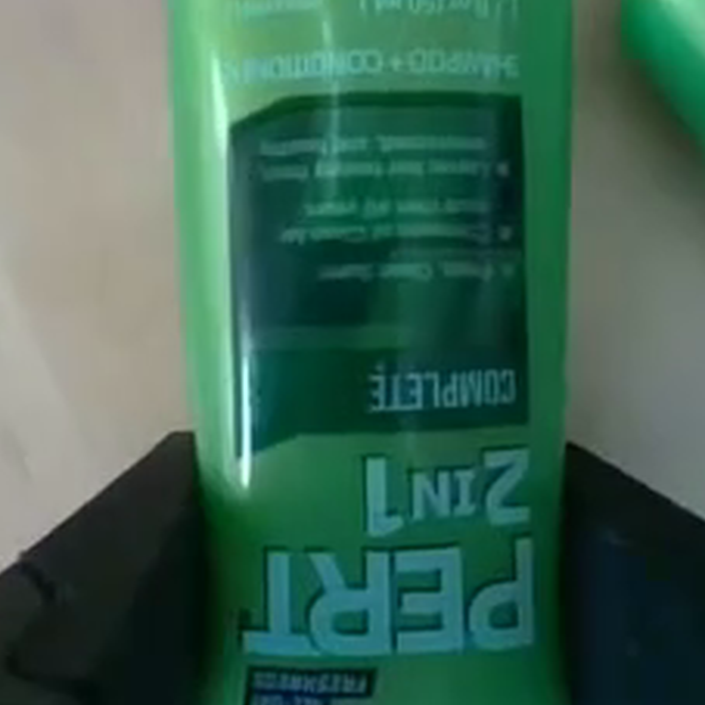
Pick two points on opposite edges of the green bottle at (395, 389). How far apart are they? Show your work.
Actual size ≈ 3.3 cm
Opposite edges: (191, 389), (566, 389)
Size in pixels = 566 - 191 = 375 px
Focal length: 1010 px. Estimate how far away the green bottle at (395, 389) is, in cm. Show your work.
Distance = focal length · actual size / size in pixels = 1010 · 3.3 / 375 = 8.9 cm
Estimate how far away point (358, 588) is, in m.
0.084
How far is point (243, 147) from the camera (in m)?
0.084
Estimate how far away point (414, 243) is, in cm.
8.2
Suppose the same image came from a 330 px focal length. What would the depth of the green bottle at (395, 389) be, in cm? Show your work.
Distance = focal length · actual size / size in pixels = 330 · 3.3 / 375 = 2.9 cm
